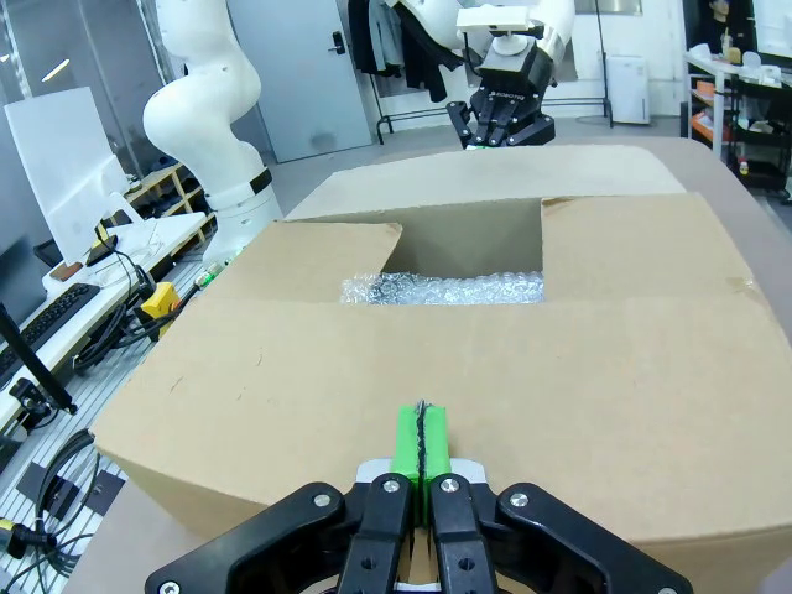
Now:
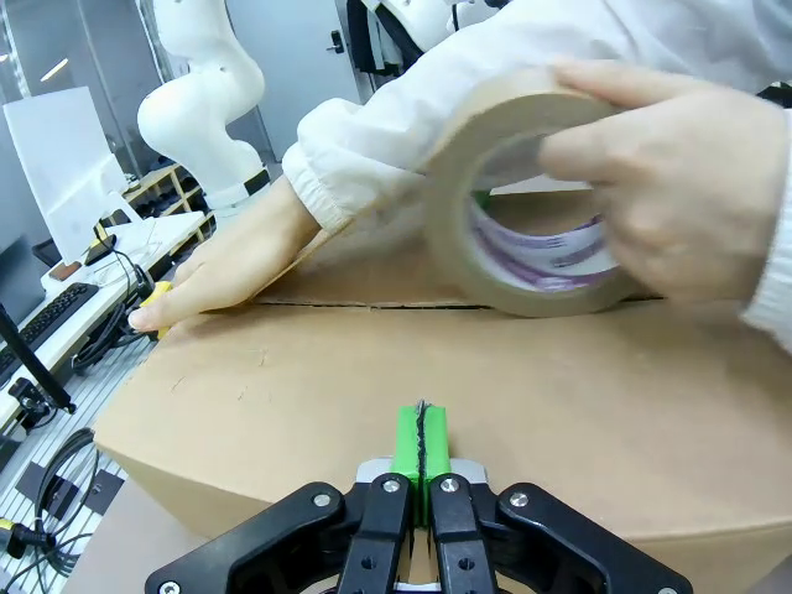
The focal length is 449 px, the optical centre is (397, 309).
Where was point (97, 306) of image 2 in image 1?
[98, 306]
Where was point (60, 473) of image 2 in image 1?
[60, 473]
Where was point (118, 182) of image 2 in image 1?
[119, 183]
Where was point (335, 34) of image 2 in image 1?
[337, 34]
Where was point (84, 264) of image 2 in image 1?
[86, 264]
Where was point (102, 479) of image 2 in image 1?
[102, 480]
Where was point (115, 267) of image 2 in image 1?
[117, 268]
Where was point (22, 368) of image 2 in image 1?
[24, 368]
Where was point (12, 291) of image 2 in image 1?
[14, 291]
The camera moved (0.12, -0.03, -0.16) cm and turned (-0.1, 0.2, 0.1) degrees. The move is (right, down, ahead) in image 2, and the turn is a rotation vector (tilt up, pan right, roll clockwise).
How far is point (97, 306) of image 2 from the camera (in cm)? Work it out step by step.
In image 1: (98, 306)
Lens distortion: too large to triangulate
Depth by eye ≈ 77.3 cm
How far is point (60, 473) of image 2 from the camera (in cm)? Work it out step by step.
In image 1: (60, 473)
Lens distortion: too large to triangulate
Depth by eye ≈ 50.4 cm
